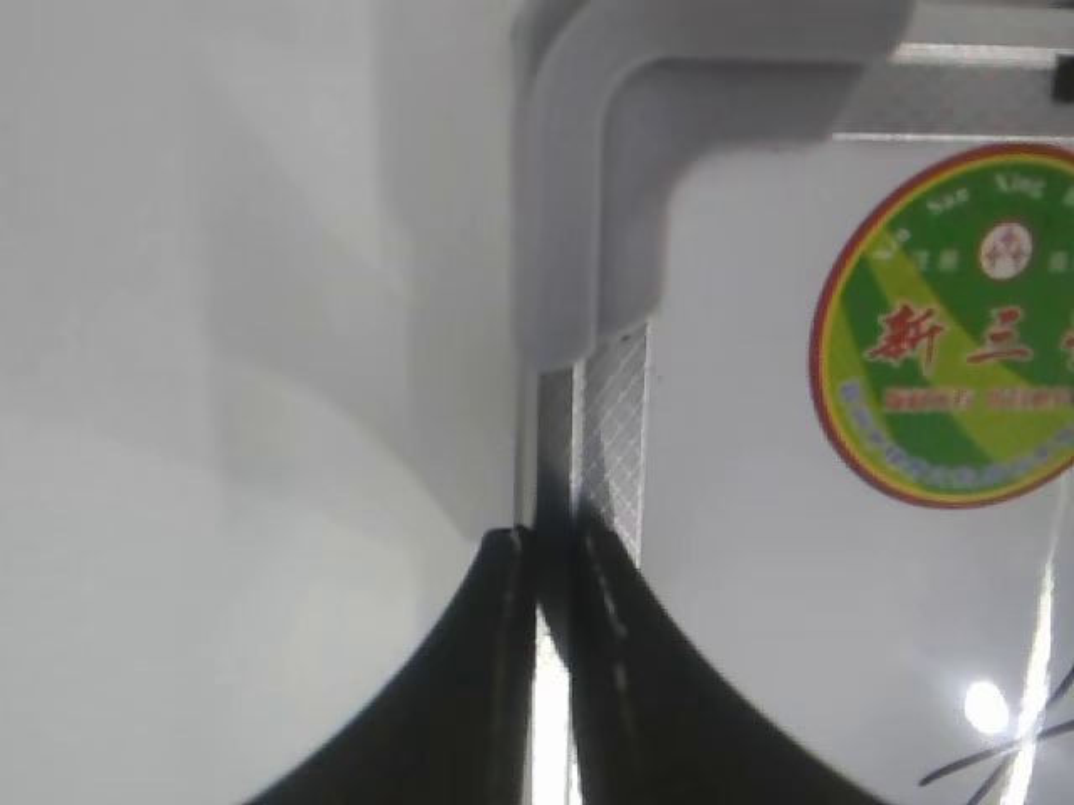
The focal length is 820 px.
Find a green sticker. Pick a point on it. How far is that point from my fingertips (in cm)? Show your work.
Where the fingertips would meet: pixel (555, 618), depth ≈ 12.0 cm
Green sticker: pixel (959, 327), depth ≈ 12.2 cm
Ahead = object depth - fingertip depth = 12.2 - 12.0 = 0.2 cm
Right of the fingertips ≈ 5.9 cm
Down from the fingertips ≈ -4.2 cm
Distance = √(ahead² + right² + down²) = √(0.2² + 5.9² + (-4.2)²) = 7.2 cm
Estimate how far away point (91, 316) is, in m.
0.11
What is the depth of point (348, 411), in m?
0.12
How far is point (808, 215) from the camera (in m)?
0.12
